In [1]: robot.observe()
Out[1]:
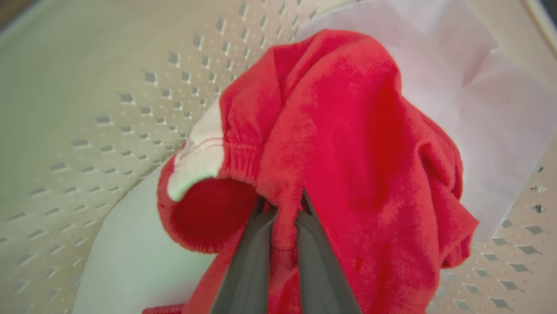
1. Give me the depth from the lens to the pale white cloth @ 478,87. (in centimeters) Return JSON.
{"value_cm": 12.5}
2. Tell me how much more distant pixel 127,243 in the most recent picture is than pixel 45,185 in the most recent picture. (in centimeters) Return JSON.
{"value_cm": 4.3}
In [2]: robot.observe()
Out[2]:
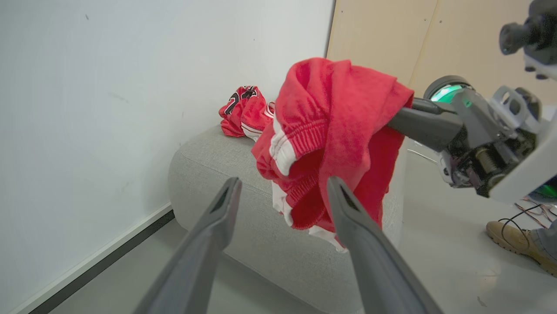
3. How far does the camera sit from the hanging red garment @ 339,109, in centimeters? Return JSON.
{"value_cm": 13.0}
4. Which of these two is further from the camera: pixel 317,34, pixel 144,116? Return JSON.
{"value": "pixel 317,34"}
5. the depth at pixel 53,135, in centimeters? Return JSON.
{"value_cm": 39.9}
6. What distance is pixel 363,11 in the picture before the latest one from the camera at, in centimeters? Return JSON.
{"value_cm": 12.6}
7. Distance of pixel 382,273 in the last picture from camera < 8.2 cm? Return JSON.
{"value": true}
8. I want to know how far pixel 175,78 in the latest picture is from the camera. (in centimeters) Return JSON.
{"value_cm": 59.5}
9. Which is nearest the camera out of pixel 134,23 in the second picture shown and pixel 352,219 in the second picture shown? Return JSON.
{"value": "pixel 352,219 in the second picture shown"}
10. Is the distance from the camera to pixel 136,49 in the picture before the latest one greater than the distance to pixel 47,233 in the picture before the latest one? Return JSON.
{"value": false}
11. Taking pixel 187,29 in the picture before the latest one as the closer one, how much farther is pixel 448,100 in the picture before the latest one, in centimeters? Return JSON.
{"value_cm": 5.1}
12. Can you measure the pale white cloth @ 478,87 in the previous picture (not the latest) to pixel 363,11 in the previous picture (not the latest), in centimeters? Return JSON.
{"value_cm": 8.4}
